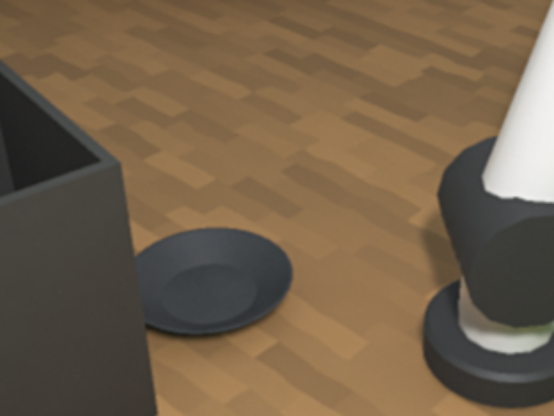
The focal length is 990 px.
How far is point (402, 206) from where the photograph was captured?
0.97 meters

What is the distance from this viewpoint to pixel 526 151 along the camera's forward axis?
2.138 feet

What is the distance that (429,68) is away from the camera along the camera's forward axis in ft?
3.98

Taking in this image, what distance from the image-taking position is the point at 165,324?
0.81 metres

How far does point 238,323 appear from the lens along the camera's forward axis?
0.81 metres

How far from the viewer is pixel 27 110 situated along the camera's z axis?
2.361 ft
